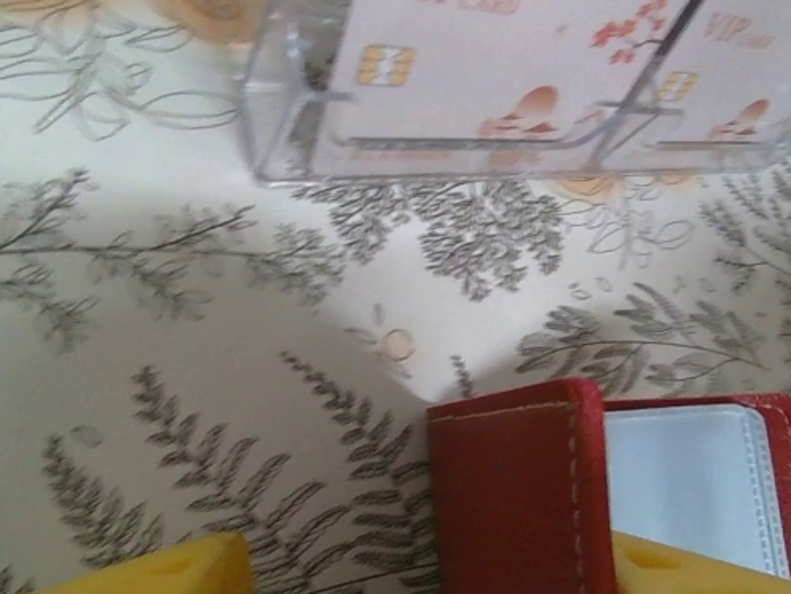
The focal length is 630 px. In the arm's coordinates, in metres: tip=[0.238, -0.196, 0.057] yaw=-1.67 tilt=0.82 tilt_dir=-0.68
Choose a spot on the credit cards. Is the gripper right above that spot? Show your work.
Credit cards: at (475, 56)
Where the gripper would land: (307, 533)
Gap right in the image ≈ 0.023 m
Gap up in the image ≈ 0.099 m
Image right, in the arm's axes = (cos(yaw), sin(yaw)) = (cos(-1.67), sin(-1.67)) = (-0.099, -0.995)
Image up, in the arm's axes = (-sin(yaw), cos(yaw)) = (0.995, -0.099)
Move = gap right × image right + gap up × image up = 0.023 × (-0.099, -0.995) + 0.099 × (0.995, -0.099) = (0.096, -0.033) m
New position = tip + move = (0.238, -0.196) + (0.096, -0.033) = (0.334, -0.229) m
Distance to move = √(0.096² + (-0.033)²) = 0.102 m
Lined up (within 0.02 m)? 0.102 ≥ 0.02, so no
